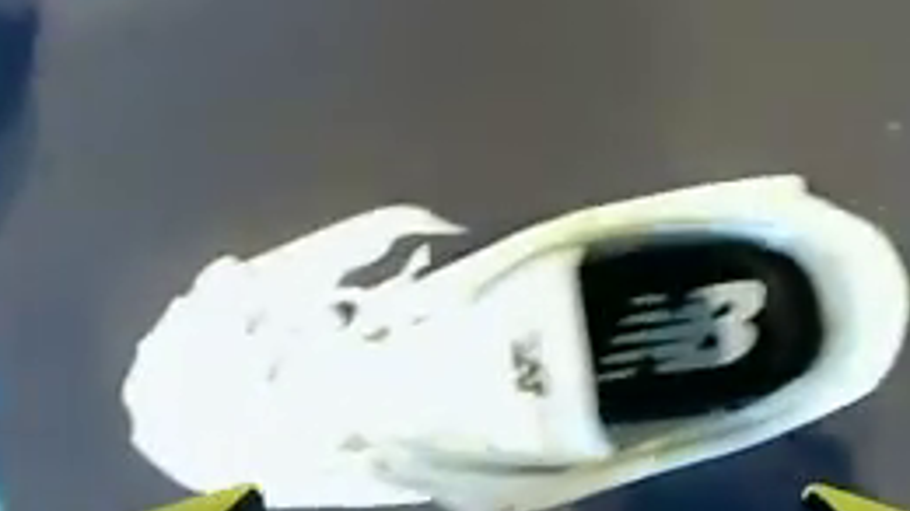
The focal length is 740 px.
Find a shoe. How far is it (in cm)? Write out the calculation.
Pixel: (390, 358)
Edges: (508, 237), (529, 509)
Span in pixels = sqrt((529 - 508)**2 + (509 - 237)**2) = 273 px
Physical span ~ 7.4 cm
Distance = focal length * physical span / span in pixels = 740 * 7.4 / 273 = 20.1 cm
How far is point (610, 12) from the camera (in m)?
0.291
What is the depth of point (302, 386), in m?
0.222
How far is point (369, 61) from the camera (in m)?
0.308
